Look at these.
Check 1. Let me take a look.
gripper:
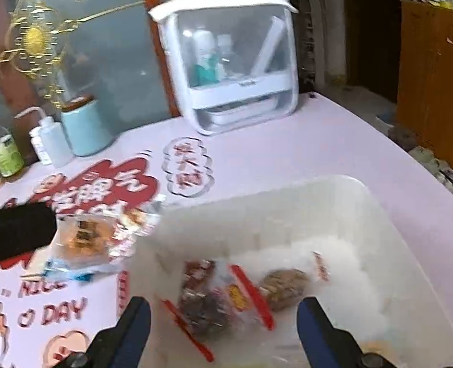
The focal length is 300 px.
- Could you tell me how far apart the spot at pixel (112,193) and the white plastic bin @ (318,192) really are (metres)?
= 0.374
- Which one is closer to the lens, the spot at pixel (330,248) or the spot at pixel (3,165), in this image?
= spot at pixel (330,248)
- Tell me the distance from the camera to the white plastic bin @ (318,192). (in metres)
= 0.319
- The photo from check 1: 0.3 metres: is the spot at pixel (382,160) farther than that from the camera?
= yes
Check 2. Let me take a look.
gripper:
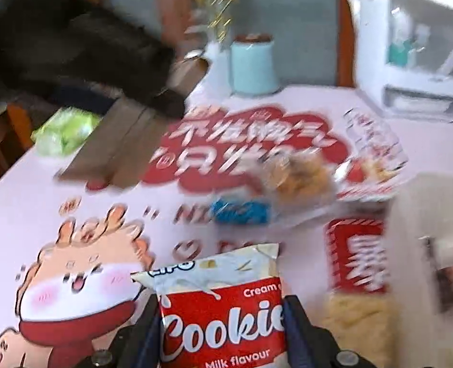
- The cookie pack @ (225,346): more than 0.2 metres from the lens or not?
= no
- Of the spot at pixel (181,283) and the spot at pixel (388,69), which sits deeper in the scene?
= spot at pixel (388,69)
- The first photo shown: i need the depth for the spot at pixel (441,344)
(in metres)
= 0.158
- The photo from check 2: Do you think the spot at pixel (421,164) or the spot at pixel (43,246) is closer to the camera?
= spot at pixel (43,246)
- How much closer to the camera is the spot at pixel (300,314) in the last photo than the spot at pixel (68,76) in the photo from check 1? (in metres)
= 0.574
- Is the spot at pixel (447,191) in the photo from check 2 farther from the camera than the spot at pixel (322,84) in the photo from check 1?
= no
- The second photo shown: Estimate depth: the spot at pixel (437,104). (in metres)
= 0.512
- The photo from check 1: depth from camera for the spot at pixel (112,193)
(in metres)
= 0.520
